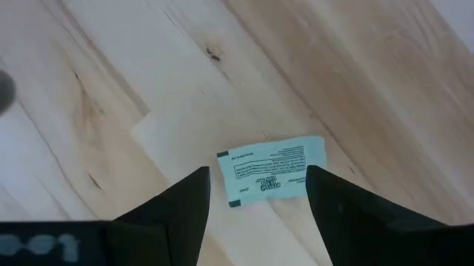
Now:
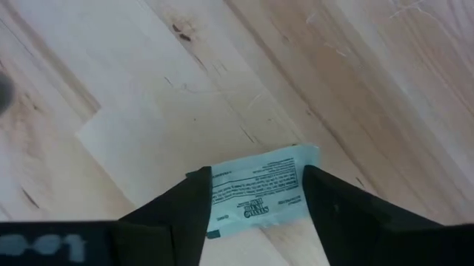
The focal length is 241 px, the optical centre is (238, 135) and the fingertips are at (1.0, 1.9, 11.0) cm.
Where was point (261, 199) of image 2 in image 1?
[275, 177]
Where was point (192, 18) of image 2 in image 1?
[220, 42]
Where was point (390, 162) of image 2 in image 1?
[377, 155]
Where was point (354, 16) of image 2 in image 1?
[347, 42]
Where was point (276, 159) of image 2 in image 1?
[289, 146]
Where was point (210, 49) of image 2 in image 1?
[234, 66]
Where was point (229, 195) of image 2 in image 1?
[250, 172]
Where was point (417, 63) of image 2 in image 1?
[397, 77]
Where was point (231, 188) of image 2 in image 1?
[252, 166]
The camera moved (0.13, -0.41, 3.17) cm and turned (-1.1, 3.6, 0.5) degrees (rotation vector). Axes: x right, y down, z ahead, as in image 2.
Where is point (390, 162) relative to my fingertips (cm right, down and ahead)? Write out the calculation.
Same point in image 1: (377, 155)
Lens distortion: small
With the camera's turn undone = (377, 155) rotated by (1.1, -3.6, -0.5) degrees = (357, 149)
Parallax in x = 357 - 390 = -33 px
Pixels from centre = 357 - 238 = 119 px
Depth = (focal length * move right - pixels from centre * move ahead) / parallax = (241 * 0.13 - 119 * 3.17) / (-33) = (31.33 - 377.23) / (-33) = -345.9 / (-33) = 10.5 cm
Right of the camera = (x - centre x) * depth / focal length = (390 - 238) * 10.5 / 241 = 6.6 cm
Down from the camera = (y - centre y) * depth / focal length = (162 - 135) * 10.5 / 241 = 1.2 cm
Offset = (right, down, depth) - fingertips = (6.6, 1.2, 10.5) - (1.0, 1.9, 11.0) = (5.6, -0.7, -0.5) cm
Would closing now pinch that exact spot? no
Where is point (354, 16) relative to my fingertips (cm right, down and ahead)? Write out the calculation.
Same point in image 1: (347, 42)
Lens distortion: small
With the camera's turn undone = (347, 42) rotated by (1.1, -3.6, -0.5) degrees = (329, 38)
Parallax in x = 329 - 354 = -25 px
Pixels from centre = 329 - 238 = 91 px
Depth = (focal length * move right - pixels from centre * move ahead) / parallax = (241 * 0.13 - 91 * 3.17) / (-25) = (31.33 - 288.47) / (-25) = -257.14 / (-25) = 10.3 cm
Right of the camera = (x - centre x) * depth / focal length = (354 - 238) * 10.3 / 241 = 5.0 cm
Down from the camera = (y - centre y) * depth / focal length = (16 - 135) * 10.3 / 241 = -5.1 cm
Offset = (right, down, depth) - fingertips = (5.0, -5.1, 10.3) - (1.0, 1.9, 11.0) = (4.0, -7.0, -0.7) cm
Would closing now pinch that exact spot? no
